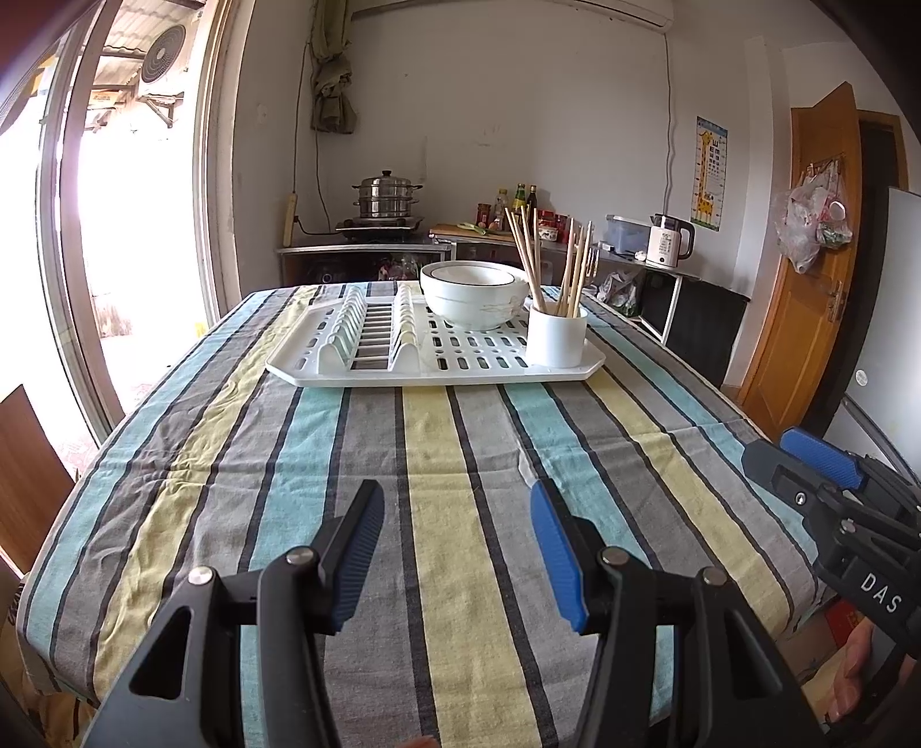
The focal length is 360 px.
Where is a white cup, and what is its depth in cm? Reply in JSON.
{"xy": [554, 339], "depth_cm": 37.2}
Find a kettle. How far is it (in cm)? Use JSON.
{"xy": [663, 253], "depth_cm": 122.4}
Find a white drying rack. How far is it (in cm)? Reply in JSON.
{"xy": [350, 341], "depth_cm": 40.8}
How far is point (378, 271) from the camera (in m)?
1.474
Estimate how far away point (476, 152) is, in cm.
144.8
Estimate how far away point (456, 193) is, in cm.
155.8
